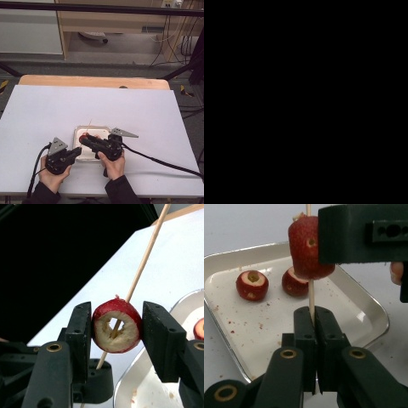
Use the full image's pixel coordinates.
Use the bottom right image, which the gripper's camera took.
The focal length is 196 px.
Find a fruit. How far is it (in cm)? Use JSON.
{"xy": [303, 246], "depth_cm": 8.7}
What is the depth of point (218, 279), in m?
0.191
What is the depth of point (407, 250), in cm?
7.9
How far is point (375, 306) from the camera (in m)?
0.199
